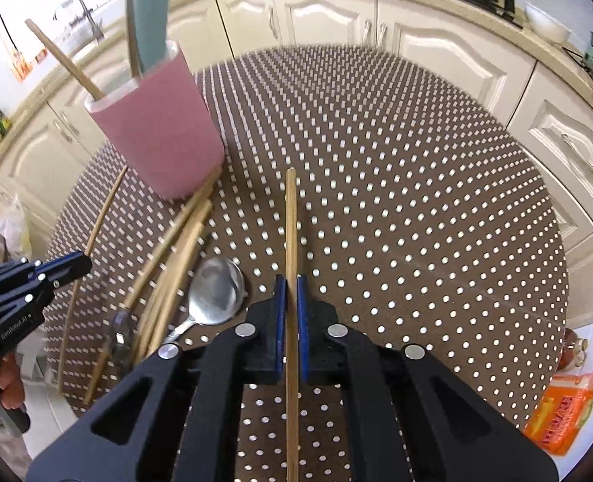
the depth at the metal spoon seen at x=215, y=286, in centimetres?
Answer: 14.6 centimetres.
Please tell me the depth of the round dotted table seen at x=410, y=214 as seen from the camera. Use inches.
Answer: 6.3 inches.
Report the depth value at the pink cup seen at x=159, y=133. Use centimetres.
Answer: 12.7 centimetres.
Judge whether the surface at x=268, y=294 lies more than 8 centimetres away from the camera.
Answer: Yes.
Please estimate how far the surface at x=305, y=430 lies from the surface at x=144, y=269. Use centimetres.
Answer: 16.1 centimetres.
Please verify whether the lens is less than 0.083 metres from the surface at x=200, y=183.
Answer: No.
